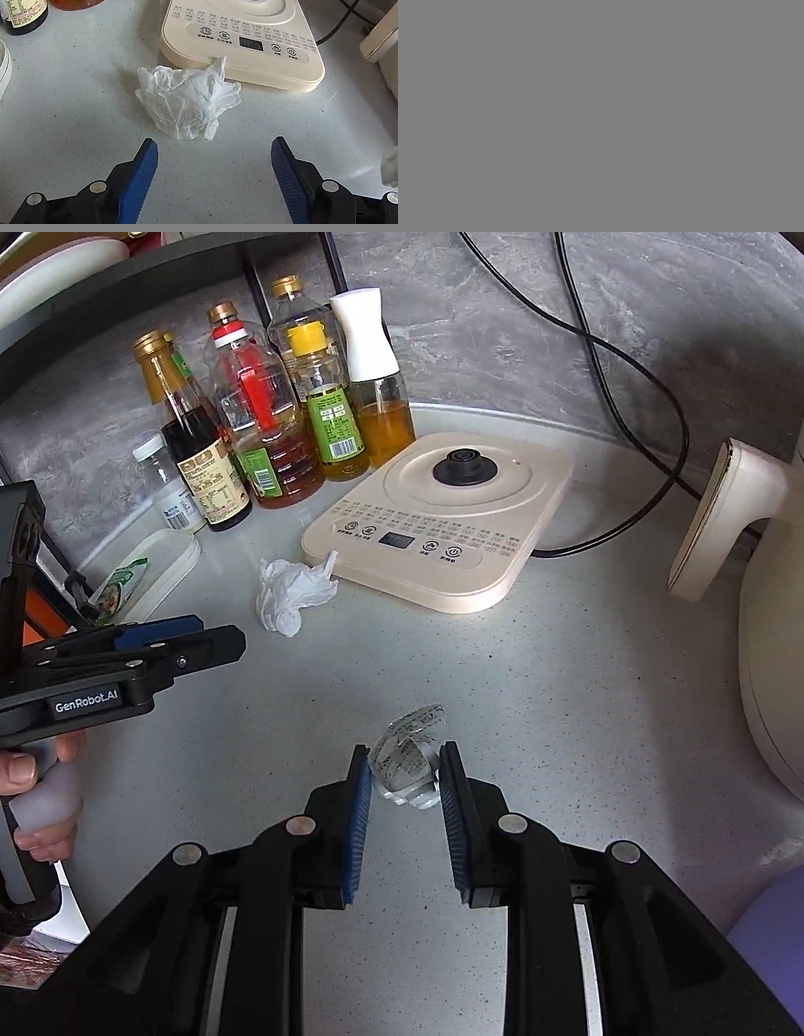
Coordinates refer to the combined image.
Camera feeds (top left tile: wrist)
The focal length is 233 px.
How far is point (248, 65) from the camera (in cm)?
19.9
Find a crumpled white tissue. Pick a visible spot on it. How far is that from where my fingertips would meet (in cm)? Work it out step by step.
Where the fingertips would meet: at (212, 144), depth ≈ 13.1 cm
Crumpled white tissue: at (189, 106), depth ≈ 16.0 cm
Ahead = object depth - fingertip depth = 16.0 - 13.1 = 2.9 cm
Right of the fingertips ≈ -1.6 cm
Down from the fingertips ≈ -1.9 cm
Total distance = √(ahead² + right² + down²) = √(2.9² + (-1.6)² + (-1.9)²) = 3.8 cm
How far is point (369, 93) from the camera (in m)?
0.271
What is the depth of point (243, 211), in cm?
14.9
